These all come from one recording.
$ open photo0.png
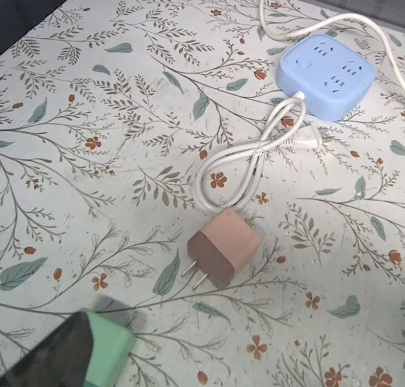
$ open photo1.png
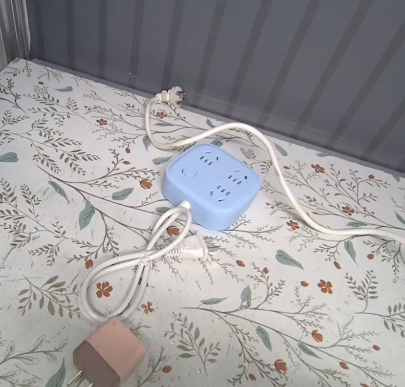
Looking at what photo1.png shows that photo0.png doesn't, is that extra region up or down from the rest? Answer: up
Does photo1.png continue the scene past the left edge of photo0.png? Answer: no
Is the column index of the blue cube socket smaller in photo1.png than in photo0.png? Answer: yes
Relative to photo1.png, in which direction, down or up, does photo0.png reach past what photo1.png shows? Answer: down
